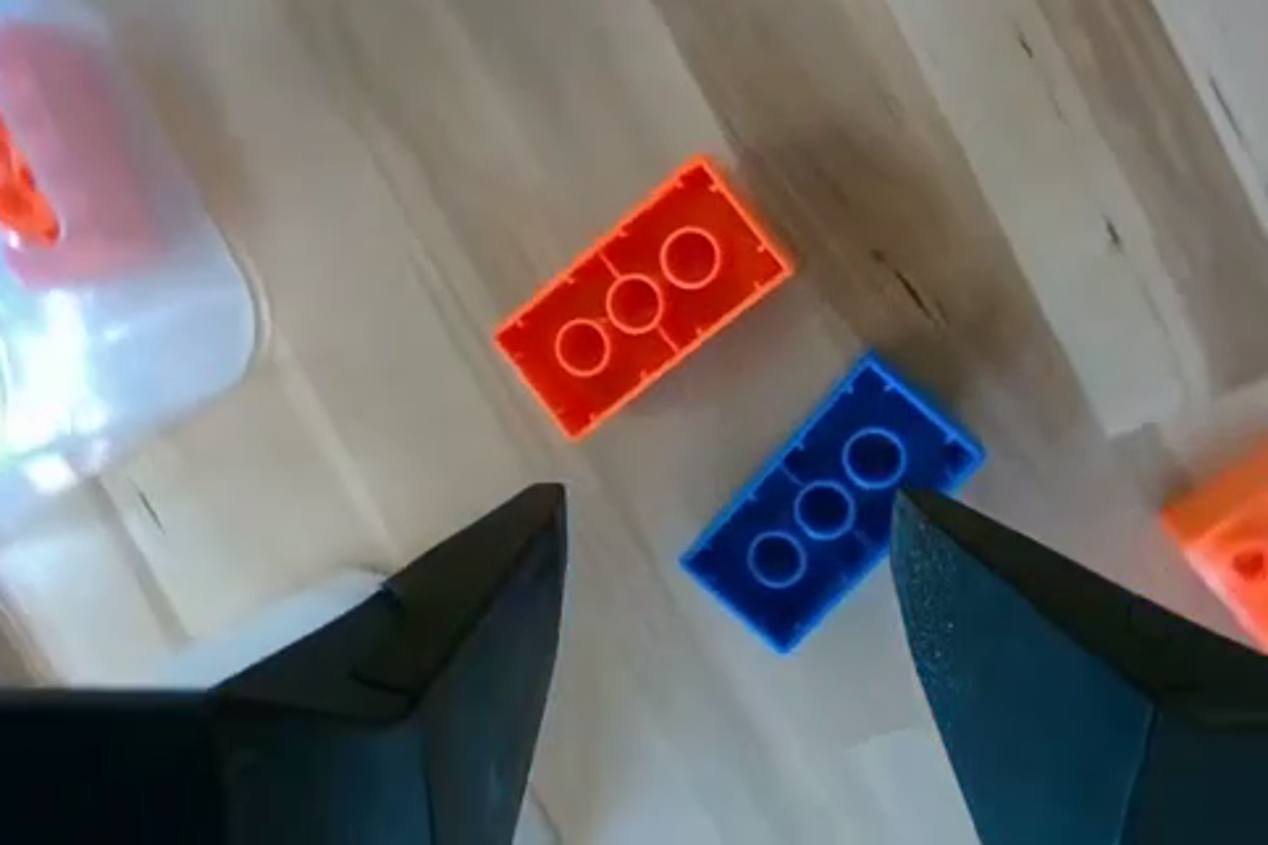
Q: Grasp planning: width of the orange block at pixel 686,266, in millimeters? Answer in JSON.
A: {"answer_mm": 32}
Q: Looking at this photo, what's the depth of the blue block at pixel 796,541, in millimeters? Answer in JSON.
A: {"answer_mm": 188}
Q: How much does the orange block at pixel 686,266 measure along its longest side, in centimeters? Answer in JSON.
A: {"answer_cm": 6.2}
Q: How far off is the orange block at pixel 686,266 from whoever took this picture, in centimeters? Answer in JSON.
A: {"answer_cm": 18.5}
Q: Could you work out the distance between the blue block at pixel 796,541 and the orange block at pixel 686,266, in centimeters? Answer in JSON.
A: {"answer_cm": 6.5}
